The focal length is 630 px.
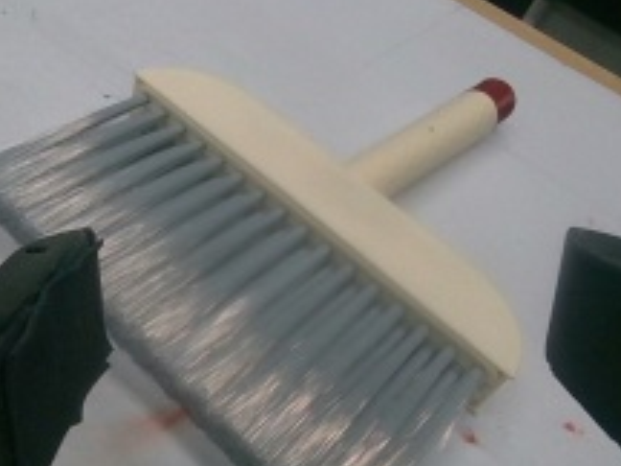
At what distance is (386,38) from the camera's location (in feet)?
1.196

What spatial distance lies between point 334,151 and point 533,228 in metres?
0.093

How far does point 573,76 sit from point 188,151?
12.12 inches

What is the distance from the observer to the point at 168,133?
21.0cm

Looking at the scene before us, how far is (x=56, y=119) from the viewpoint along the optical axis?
22.2 centimetres

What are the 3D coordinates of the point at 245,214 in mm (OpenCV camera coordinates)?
(-21, -6, 198)

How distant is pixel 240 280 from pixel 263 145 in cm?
5.6

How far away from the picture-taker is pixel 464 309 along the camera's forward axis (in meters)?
0.190

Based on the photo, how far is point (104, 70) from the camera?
9.93 inches

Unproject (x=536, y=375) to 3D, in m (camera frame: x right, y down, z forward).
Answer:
(0.077, 0.049, 0.216)

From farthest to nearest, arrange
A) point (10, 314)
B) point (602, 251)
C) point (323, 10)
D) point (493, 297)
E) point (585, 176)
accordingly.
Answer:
point (323, 10) → point (585, 176) → point (493, 297) → point (602, 251) → point (10, 314)

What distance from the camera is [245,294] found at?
17.6 centimetres

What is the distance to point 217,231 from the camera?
189 millimetres

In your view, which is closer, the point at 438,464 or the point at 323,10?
the point at 438,464

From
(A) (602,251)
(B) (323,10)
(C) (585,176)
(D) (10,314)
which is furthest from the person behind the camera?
(B) (323,10)

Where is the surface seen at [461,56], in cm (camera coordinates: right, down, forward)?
(9.0, -10.6, 38.2)

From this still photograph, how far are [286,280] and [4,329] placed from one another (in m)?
0.119

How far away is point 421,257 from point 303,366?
5.7cm

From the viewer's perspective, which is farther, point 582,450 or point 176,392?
point 582,450

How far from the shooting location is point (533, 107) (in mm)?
364

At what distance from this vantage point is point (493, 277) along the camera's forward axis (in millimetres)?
244

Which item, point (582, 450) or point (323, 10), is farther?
point (323, 10)

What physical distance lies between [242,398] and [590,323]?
0.296ft
